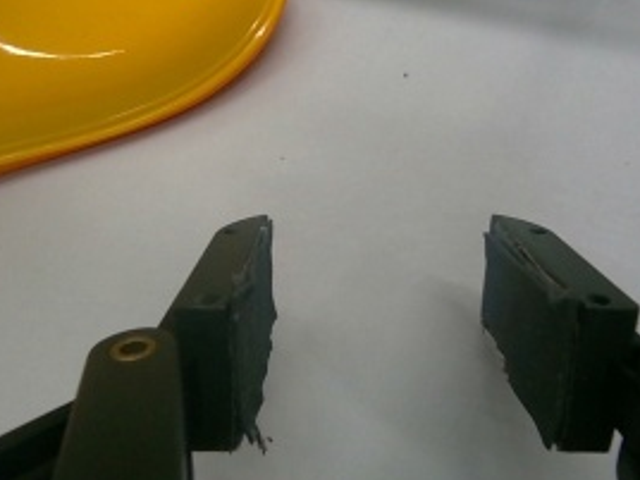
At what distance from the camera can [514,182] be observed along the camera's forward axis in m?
0.135

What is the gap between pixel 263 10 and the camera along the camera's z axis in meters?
0.173

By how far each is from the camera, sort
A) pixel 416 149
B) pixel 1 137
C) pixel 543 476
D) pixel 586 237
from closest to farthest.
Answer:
pixel 543 476
pixel 586 237
pixel 416 149
pixel 1 137

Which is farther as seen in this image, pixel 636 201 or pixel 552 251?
pixel 636 201

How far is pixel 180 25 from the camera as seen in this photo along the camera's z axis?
0.589 feet

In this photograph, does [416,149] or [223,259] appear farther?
[416,149]

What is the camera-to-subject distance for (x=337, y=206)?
13.9cm

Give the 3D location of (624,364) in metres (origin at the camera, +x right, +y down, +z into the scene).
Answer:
(0.039, 0.016, 0.066)

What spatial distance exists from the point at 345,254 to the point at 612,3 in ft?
0.410

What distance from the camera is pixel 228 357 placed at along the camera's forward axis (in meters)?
0.070

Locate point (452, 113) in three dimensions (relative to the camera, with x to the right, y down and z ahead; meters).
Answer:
(0.039, -0.037, 0.150)

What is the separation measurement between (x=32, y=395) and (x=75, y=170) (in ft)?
0.222

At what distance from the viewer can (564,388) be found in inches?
2.71

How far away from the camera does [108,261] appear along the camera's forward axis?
0.140 metres

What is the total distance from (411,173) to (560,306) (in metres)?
0.078

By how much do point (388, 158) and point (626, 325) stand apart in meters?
0.089

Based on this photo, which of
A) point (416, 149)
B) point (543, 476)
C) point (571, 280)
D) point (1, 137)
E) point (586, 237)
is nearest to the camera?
point (571, 280)

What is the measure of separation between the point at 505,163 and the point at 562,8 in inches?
2.72

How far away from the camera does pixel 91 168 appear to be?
159 millimetres

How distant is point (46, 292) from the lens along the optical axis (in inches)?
5.45

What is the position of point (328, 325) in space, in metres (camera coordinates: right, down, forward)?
(0.002, 0.020, 0.122)

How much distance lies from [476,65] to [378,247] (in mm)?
71

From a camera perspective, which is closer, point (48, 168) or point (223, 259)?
point (223, 259)
